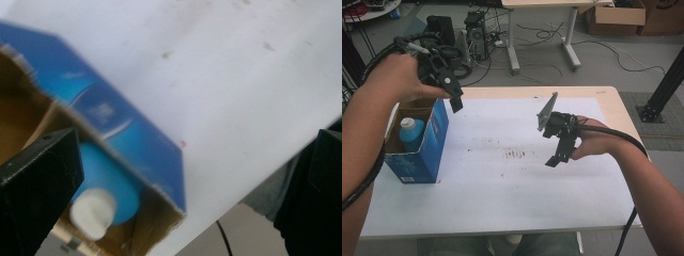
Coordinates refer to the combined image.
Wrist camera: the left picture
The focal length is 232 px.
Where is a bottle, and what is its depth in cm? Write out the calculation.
Pixel: (105, 192)
Edge pixels: (100, 238), (112, 159)
Span in pixels = sqrt((112 - 100)^2 + (238 - 159)^2) = 80 px
True span: about 6.4 cm
Distance = focal length * true span / span in pixels = 232 * 6.4 / 80 = 18.6 cm
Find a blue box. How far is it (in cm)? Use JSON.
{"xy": [121, 132], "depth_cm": 23.2}
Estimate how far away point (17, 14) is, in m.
0.310
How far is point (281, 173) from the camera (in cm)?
46.7
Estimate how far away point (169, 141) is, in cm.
35.0
